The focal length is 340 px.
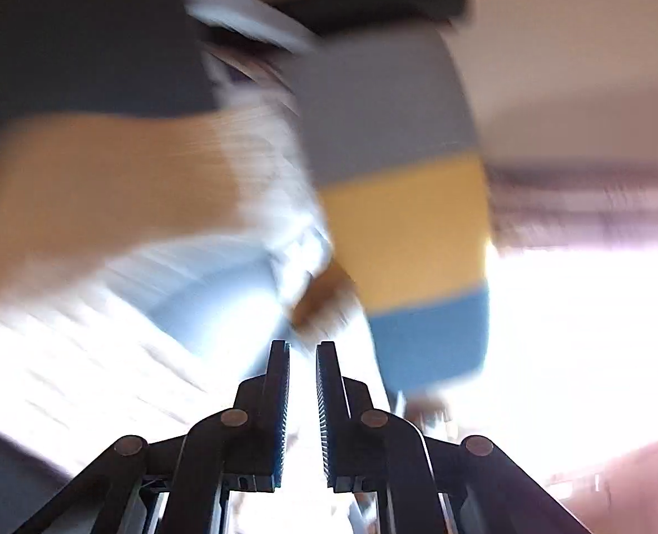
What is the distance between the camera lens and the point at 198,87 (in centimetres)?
28.0

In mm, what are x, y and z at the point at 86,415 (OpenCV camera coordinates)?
(-121, 77, 130)

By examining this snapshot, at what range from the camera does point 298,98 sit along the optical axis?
2.553 feet

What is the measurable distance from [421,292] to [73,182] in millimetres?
929

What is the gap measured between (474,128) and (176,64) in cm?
78.5

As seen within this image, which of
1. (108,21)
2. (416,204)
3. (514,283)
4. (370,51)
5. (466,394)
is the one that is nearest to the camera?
(108,21)

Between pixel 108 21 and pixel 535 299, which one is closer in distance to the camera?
pixel 108 21

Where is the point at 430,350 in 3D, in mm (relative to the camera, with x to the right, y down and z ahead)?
(334, 270, 1064)

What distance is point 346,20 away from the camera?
2.352 feet

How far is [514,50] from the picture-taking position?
82.2 centimetres

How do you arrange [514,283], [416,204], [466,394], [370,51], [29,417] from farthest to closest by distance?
[466,394]
[514,283]
[416,204]
[370,51]
[29,417]

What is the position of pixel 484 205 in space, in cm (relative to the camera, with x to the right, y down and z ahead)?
(43.3, -16.5, 87.1)

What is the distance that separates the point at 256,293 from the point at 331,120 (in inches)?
23.89

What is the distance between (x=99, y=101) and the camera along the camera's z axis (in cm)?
17.4

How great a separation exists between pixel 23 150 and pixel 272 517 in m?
0.353

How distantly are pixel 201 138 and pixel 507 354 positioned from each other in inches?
60.57

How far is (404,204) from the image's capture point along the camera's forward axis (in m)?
0.876

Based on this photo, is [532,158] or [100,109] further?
[532,158]

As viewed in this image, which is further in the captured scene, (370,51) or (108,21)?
(370,51)

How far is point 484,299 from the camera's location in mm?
988

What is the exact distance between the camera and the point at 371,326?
40.38 inches

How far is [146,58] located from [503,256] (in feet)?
3.962

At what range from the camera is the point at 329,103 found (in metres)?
0.783
